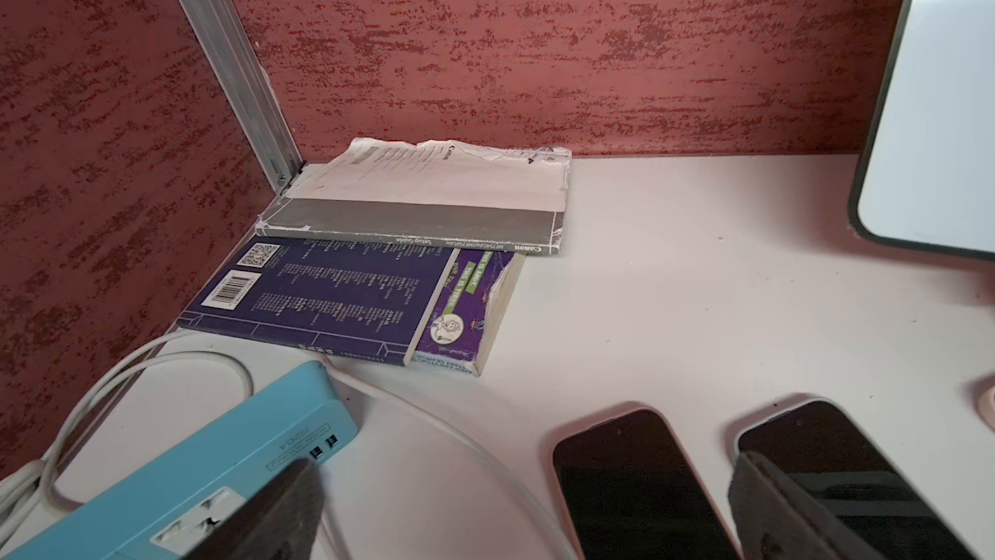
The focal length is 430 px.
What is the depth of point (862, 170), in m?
0.281
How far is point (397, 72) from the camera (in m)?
0.483
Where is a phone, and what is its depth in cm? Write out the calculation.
Pixel: (659, 552)
Endpoints: (583, 555), (712, 506)
Size in pixels = √((712 - 583)² + (555 - 506)²) = 138 px
Actual size ≈ 7.0 cm
Depth = focal length × actual size / size in pixels = 430 × 7.0 / 138 = 21.8 cm
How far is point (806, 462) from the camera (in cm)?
23.1
